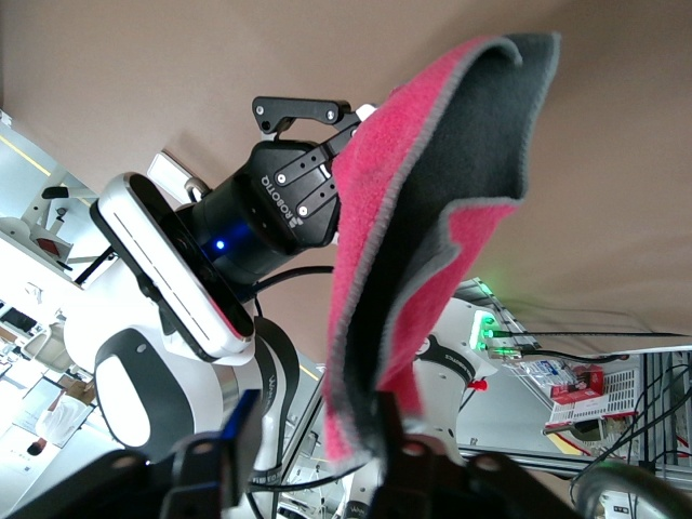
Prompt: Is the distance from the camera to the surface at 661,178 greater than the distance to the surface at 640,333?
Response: Nope.

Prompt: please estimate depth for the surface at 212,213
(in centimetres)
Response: 28.1

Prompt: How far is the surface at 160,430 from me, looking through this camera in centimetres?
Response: 28.4

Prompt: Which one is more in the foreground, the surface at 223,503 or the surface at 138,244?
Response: surface at 223,503

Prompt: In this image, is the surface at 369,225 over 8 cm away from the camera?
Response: Yep.

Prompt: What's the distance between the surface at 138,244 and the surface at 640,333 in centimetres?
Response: 79.6

